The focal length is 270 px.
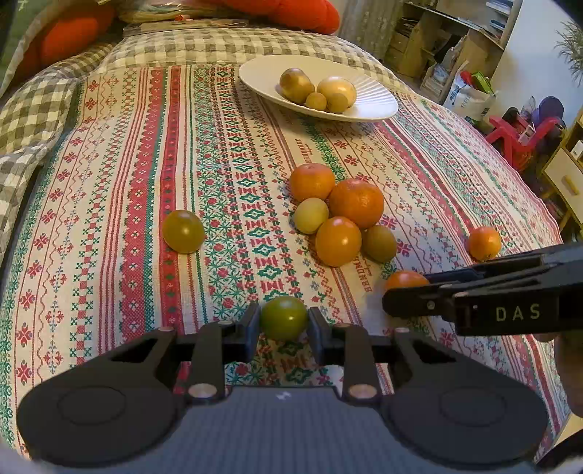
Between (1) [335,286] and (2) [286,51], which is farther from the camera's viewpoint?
(2) [286,51]

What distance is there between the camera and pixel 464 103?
1213 mm

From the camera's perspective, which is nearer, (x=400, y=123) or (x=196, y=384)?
(x=196, y=384)

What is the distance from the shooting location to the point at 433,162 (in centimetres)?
29.9

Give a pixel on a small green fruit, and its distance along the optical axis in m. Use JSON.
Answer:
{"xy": [283, 317], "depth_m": 0.130}

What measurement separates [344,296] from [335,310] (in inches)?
0.48

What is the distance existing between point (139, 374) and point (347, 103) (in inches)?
12.49

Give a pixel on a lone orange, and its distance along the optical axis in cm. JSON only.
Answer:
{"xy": [484, 243], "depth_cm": 20.1}

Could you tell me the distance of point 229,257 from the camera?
0.175m

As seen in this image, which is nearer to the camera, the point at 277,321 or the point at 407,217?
the point at 277,321

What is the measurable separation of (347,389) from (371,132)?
1.053ft

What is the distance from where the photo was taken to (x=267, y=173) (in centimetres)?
22.6

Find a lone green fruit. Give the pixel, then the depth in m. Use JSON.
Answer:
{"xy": [184, 231], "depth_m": 0.161}

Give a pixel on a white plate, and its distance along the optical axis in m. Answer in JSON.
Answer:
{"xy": [379, 106], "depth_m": 0.287}

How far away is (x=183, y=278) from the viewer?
0.529 ft

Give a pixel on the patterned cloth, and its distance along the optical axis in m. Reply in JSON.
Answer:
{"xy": [127, 204], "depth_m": 0.187}

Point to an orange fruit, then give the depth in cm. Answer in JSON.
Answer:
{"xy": [404, 280], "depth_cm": 15.1}

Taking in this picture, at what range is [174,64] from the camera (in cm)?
28.3

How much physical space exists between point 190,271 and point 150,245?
0.122 ft

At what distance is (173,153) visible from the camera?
0.227 meters

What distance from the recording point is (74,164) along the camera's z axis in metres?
0.204

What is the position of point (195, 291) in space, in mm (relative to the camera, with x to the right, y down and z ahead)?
(-53, 26, 158)

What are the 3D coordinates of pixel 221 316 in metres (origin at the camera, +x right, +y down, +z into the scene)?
(-0.036, 0.039, 0.152)
